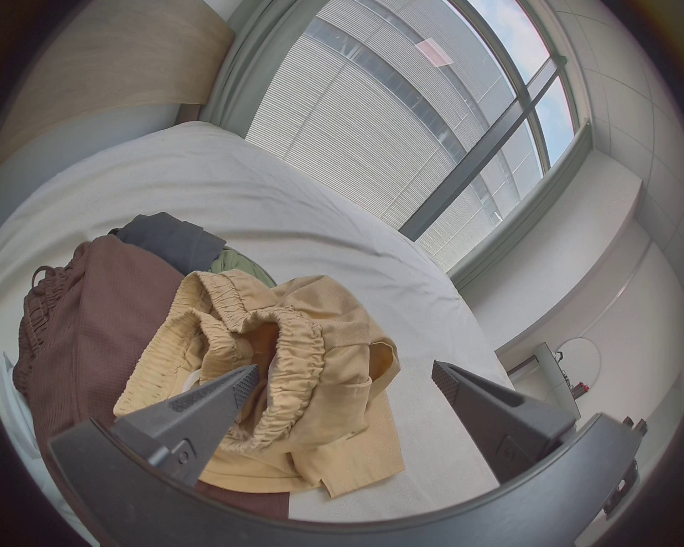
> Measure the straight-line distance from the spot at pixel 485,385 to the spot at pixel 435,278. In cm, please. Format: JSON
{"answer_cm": 110.0}
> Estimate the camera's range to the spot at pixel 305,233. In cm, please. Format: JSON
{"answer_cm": 45.8}
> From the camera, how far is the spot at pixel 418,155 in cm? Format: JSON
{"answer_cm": 107.3}
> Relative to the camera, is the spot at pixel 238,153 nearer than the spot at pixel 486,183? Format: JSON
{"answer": true}
